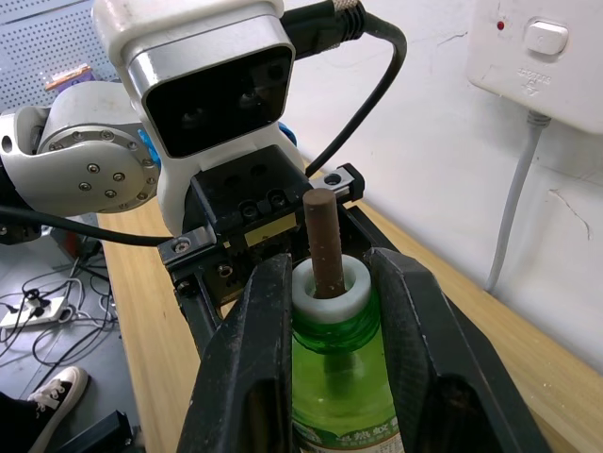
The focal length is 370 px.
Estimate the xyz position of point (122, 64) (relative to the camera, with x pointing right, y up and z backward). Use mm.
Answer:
(-46, 42, -95)

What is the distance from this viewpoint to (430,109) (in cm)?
28.2

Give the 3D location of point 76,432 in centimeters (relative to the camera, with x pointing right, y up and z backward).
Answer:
(-58.6, -53.6, -95.2)

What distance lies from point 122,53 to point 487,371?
107mm

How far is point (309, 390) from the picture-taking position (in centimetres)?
9.3

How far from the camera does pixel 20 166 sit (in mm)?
165

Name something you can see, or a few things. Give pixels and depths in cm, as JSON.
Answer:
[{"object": "brown wick", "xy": [322, 241], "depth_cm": 8.2}, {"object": "white collar", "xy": [330, 293], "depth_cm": 8.9}]

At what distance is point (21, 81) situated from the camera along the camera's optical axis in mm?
1059

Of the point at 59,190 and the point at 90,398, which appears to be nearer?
the point at 59,190

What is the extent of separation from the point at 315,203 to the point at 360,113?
121 millimetres

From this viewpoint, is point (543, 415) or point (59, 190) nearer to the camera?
point (59, 190)

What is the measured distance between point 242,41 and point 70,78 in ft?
4.10

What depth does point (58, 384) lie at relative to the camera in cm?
100.6

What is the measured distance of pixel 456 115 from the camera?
0.26m

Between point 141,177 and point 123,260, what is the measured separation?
0.27 meters

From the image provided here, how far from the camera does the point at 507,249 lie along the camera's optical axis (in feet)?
0.93

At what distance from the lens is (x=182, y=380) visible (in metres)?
0.29

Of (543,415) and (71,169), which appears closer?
(71,169)
